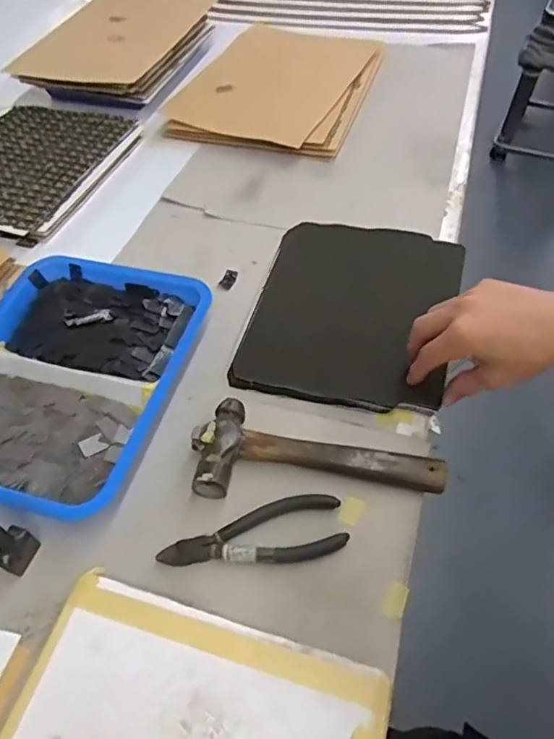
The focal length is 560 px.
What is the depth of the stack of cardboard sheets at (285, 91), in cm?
88.9
